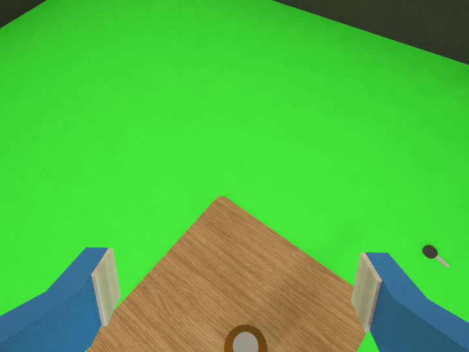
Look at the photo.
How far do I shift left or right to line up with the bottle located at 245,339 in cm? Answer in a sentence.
The left/right displacement of the bottle located at 245,339 relative to the tool tip is 1.0 cm to the right.

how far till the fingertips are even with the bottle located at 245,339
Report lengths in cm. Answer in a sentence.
The along-axis distance from the fingertips to the bottle located at 245,339 works out to 17.4 cm.

